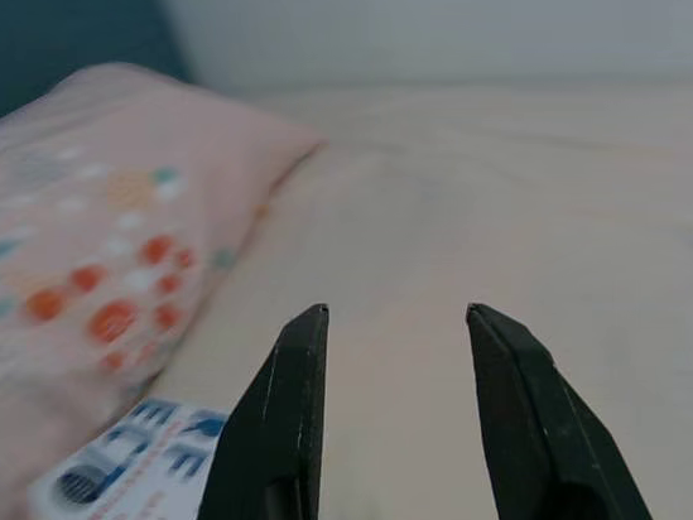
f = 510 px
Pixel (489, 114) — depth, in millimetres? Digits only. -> 819
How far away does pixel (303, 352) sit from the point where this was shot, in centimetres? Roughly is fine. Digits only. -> 8
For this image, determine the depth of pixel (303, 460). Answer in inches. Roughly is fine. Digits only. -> 3
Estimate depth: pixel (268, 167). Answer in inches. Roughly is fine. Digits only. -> 29
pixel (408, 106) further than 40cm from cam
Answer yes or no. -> Yes
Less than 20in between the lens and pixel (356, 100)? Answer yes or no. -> No
